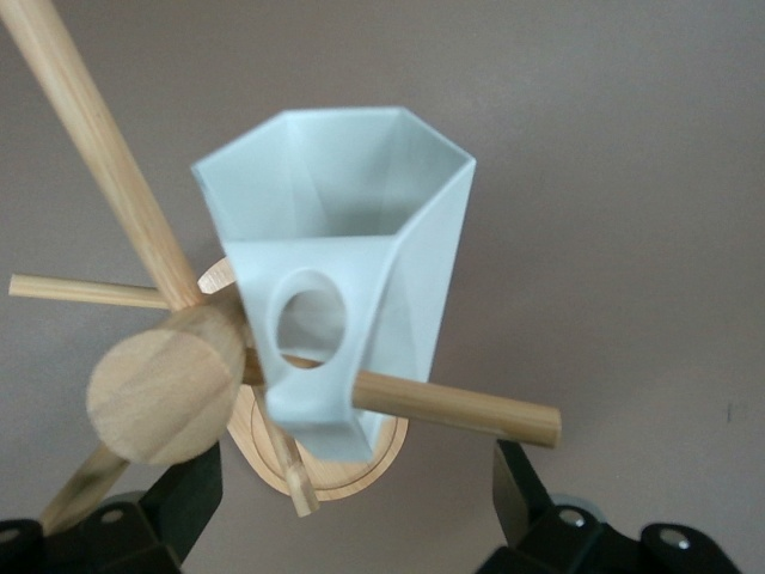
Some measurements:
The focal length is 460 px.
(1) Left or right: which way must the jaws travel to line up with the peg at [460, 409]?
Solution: right
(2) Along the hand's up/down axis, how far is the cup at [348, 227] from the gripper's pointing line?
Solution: up by 8.5 cm
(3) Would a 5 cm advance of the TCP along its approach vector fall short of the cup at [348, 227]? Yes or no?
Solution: no
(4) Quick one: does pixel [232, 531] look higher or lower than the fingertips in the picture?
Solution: lower
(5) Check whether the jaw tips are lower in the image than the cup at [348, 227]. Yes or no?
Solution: yes
